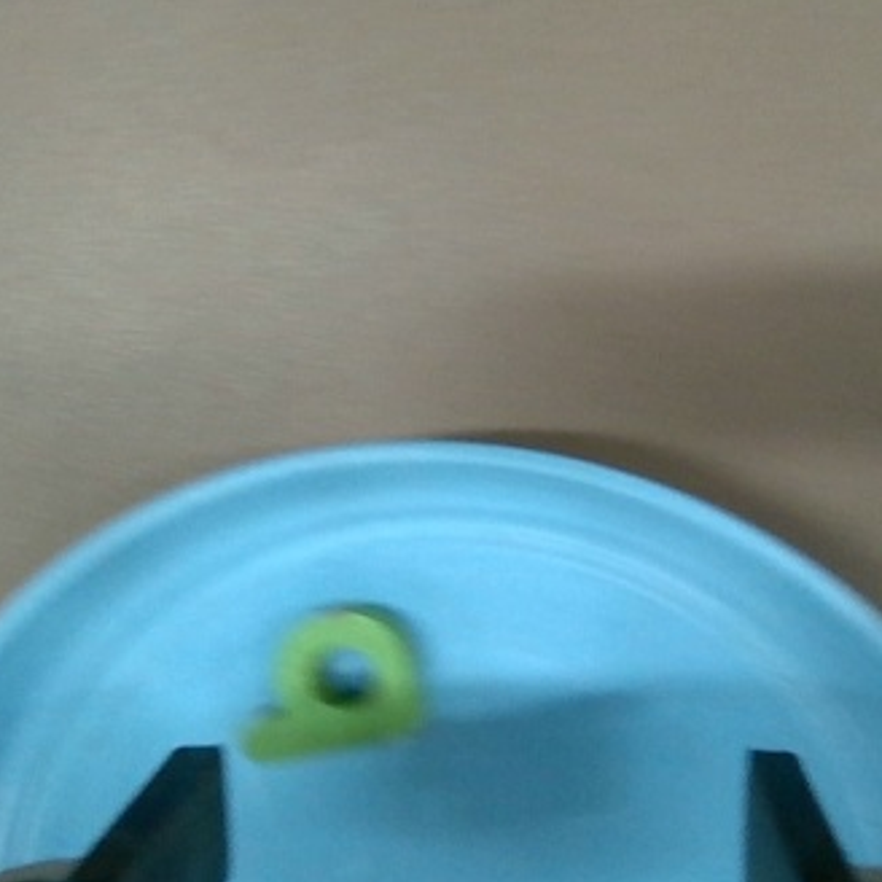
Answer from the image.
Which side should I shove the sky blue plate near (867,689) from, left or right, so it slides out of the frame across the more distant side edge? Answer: Right.
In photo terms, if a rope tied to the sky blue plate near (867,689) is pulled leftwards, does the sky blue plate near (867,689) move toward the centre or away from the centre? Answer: Toward the centre.
